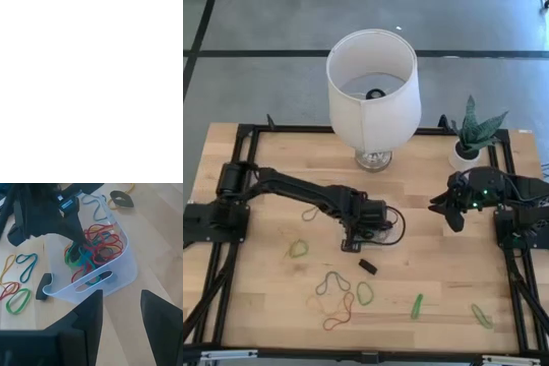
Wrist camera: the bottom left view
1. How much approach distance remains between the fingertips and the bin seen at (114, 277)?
126 millimetres
